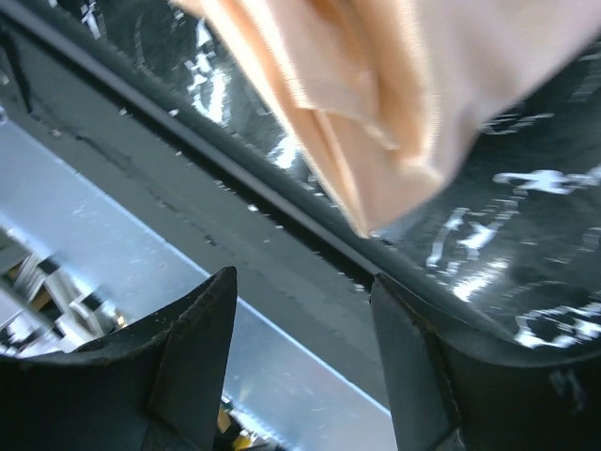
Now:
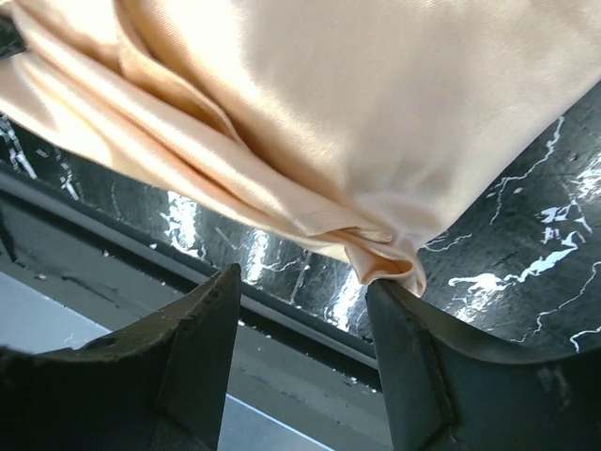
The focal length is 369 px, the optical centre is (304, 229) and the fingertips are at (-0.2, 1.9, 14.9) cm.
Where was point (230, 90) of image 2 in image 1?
out of view
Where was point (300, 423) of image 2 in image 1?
[293, 327]
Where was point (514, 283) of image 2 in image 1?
[580, 186]
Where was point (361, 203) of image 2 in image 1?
[422, 38]
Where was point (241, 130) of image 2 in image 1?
out of view
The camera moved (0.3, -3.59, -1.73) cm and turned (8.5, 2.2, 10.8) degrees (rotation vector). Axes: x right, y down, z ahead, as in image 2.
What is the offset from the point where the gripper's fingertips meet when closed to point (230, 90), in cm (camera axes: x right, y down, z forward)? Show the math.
Match in image 1: out of view, so can't triangulate
Estimated depth: about 13.1 cm
Right of the camera = (x - centre x) * depth / focal length = (230 - 304) * 13.1 / 369 = -2.6 cm
Down from the camera = (y - centre y) * depth / focal length = (90 - 229) * 13.1 / 369 = -4.9 cm
From the fingertips = (right, down, depth) - fingertips = (-2.6, -4.9, 13.1) - (-0.2, 1.9, 14.9) = (-2.4, -6.8, -1.8) cm
Would closing now pinch that exact spot? no
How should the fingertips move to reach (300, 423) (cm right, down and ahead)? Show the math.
Match in image 1: (293, 327)
Lens distortion: small
Without the rotation = (293, 327) rotated by (-8.5, -2.2, -10.8) degrees = (303, 390)
Shift in y = 390 - 423 = -33 px
Pixels from centre = 390 - 229 = 161 px
Depth = (focal length * move down - pixels from centre * move ahead) / shift = (369 * (-3.59) - 161 * (-1.73)) / (-33) = (-1324.71 - (-278.53)) / (-33) = -1046.18 / (-33) = 31.7 cm
Right of the camera: about -0.4 cm
Down from the camera: about 16.8 cm
From the fingertips = (right, down, depth) - fingertips = (-0.4, 16.8, 31.7) - (-0.2, 1.9, 14.9) = (-0.2, 14.9, 16.8) cm
Would closing now pinch that exact spot? no
